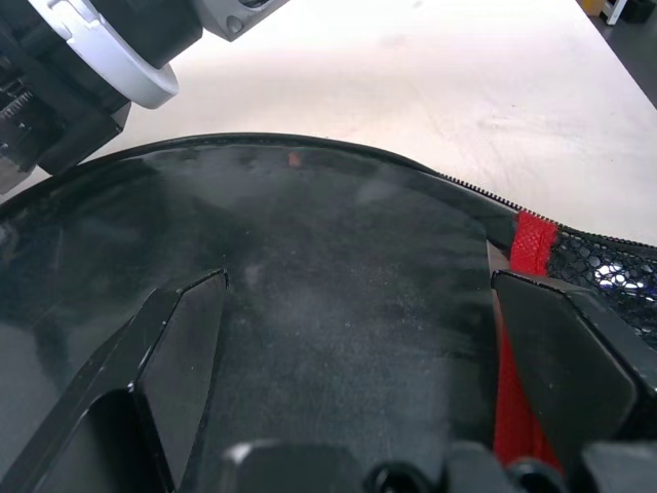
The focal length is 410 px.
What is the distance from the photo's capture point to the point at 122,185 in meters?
0.139

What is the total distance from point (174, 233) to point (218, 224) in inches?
0.57

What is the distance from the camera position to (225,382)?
0.100m

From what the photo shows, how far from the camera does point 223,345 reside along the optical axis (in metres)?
0.106

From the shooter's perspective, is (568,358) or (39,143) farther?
(39,143)

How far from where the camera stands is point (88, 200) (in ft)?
0.443

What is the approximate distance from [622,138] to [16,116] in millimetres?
249

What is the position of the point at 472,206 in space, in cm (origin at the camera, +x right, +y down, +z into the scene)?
(4.4, -1.2, 12.6)

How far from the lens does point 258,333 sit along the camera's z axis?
4.25 inches

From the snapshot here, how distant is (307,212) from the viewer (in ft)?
0.440

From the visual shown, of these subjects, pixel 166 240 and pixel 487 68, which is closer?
pixel 166 240

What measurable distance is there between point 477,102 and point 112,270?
19.8cm

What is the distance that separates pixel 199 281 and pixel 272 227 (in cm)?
4.6

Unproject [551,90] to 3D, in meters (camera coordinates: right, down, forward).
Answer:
(0.128, -0.089, 0.232)

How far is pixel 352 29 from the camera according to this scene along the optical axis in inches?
11.57

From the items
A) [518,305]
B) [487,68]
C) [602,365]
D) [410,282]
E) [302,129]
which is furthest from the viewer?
[487,68]

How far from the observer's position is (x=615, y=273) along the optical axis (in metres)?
0.103

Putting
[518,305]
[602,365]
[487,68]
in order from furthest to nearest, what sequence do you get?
[487,68]
[518,305]
[602,365]

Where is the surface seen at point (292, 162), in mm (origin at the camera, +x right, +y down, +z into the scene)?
(-14, -30, 146)

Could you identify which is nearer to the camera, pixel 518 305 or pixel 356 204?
pixel 518 305

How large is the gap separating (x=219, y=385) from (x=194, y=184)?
73 millimetres

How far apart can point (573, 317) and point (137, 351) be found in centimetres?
7.4

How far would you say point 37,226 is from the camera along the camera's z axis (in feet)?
0.421
